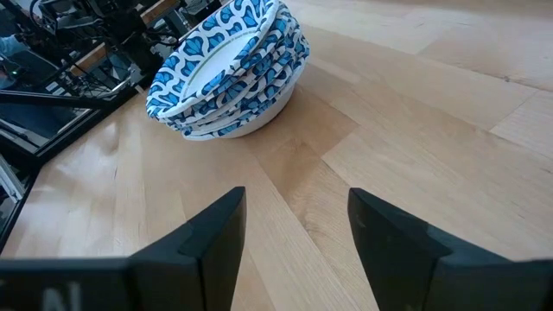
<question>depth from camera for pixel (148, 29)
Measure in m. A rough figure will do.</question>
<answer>0.63 metres</answer>
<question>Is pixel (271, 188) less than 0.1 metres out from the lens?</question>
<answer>no</answer>
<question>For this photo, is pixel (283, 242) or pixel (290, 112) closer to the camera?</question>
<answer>pixel (283, 242)</answer>
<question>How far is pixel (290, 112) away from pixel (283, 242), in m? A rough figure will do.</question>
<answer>0.15 metres</answer>
